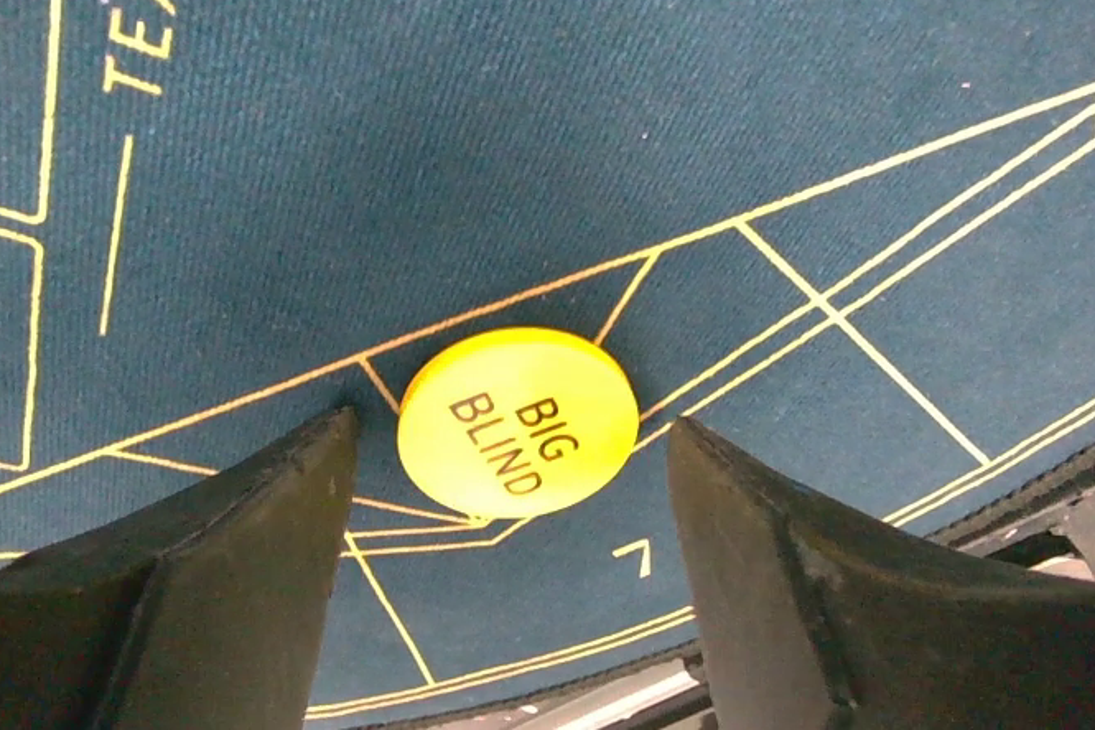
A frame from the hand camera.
Say the depth of the yellow button disc.
=> 14.6 centimeters.
Say the depth of the dark-blue mat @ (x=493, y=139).
=> 11.4 centimeters.
Tell me if the yellow button disc would slide into a 3 centimeters opening without touching the sides.
=> Nope.
